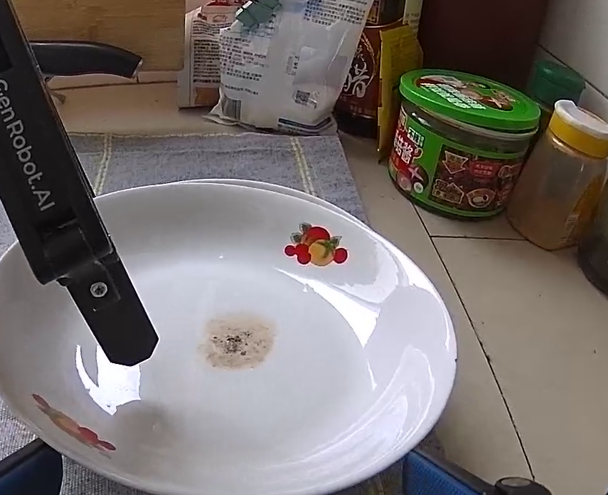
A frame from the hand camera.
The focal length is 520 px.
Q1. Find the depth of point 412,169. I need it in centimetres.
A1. 36.4 centimetres.

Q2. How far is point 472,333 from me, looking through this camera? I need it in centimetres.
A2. Its depth is about 28.2 centimetres.

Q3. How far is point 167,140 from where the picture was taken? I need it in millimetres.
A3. 399 millimetres, roughly.

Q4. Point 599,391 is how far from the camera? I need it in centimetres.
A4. It's roughly 26.1 centimetres from the lens.

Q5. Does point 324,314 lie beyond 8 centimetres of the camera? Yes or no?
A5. Yes.

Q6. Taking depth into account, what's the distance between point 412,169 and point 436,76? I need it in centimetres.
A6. I get 8.0 centimetres.

